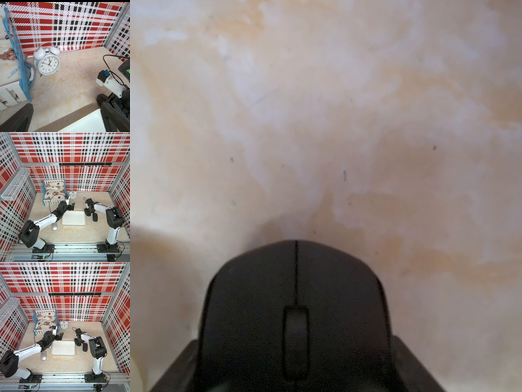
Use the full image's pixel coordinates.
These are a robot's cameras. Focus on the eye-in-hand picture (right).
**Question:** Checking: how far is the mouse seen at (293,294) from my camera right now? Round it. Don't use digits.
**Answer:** Seven centimetres.

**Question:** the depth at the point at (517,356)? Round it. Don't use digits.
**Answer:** Eleven centimetres.

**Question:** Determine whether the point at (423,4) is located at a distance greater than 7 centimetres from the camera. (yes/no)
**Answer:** Yes.

